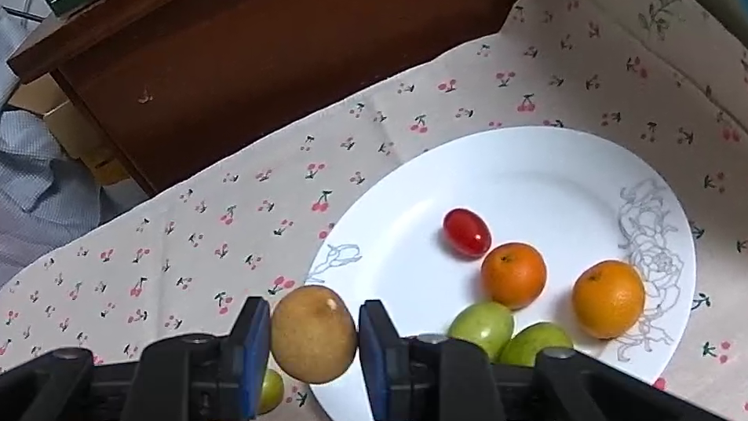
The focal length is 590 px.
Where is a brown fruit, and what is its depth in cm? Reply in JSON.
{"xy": [314, 332], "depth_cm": 13.8}
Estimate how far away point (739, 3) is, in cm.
20.0
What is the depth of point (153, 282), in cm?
41.7
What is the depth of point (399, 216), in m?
0.341
